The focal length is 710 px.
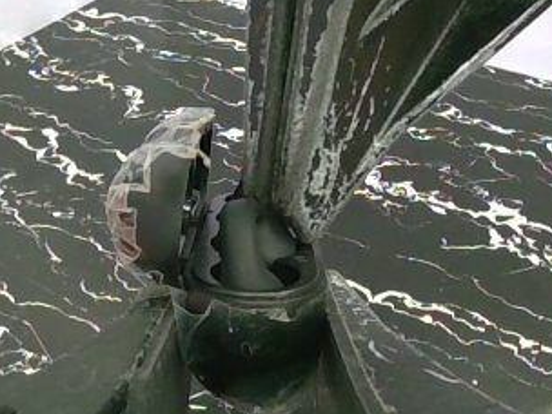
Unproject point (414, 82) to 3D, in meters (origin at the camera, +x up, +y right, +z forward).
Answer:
(0.024, 0.027, 0.136)

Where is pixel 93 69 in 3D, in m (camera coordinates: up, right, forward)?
(0.157, -0.209, 0.802)

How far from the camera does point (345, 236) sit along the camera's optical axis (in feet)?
1.919

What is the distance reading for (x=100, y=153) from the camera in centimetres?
67.8

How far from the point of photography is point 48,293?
537 millimetres

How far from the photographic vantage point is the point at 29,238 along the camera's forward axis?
22.99 inches

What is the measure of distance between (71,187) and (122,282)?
0.443 feet

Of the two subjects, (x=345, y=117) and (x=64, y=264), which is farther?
(x=64, y=264)

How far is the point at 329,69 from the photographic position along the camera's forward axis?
4.57 inches

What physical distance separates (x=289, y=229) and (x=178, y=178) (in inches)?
1.00

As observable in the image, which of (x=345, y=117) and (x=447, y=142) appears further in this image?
(x=447, y=142)

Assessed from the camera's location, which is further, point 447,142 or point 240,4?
point 240,4

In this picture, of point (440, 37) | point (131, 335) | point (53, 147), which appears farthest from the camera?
point (53, 147)

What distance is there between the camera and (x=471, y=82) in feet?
2.541

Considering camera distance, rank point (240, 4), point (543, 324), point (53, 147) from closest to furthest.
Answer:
1. point (543, 324)
2. point (53, 147)
3. point (240, 4)

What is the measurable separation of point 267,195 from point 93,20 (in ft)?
2.779

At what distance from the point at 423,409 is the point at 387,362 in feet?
0.059

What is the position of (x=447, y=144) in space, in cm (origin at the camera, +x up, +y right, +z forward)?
(6.1, 16.5, 68.6)

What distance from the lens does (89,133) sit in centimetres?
70.3

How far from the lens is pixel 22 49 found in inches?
33.18

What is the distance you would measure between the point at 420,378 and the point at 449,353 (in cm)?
42.3

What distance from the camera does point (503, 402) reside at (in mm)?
463

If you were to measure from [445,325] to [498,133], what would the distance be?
263 millimetres
